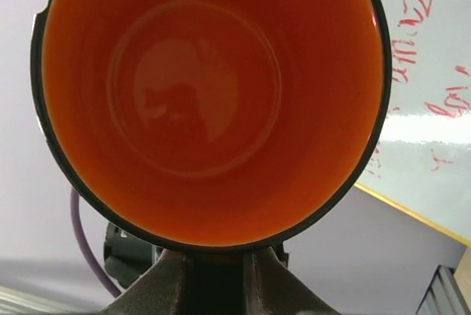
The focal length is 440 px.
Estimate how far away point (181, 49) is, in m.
0.14
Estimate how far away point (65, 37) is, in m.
0.10
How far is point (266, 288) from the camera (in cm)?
9.0
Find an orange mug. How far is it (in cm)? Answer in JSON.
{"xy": [212, 41], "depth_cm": 14.2}
